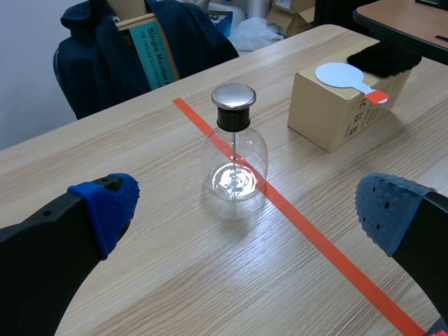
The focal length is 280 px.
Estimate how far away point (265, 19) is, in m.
2.237
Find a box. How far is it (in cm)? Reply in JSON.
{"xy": [329, 115], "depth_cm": 40.8}
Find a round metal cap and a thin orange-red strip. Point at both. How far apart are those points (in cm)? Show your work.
Round metal cap: pixel (232, 96), depth ≈ 29.9 cm
Thin orange-red strip: pixel (375, 295), depth ≈ 30.1 cm
Difference across the image ≈ 27.0 cm
Depth difference = 30.1 - 29.9 = 0.2 cm
Distance = sqrt(difference across the image^2 + depth difference^2) = sqrt(27.0^2 + 0.2^2) = 27.0 cm
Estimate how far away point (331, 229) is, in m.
0.357
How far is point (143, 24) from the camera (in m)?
0.589
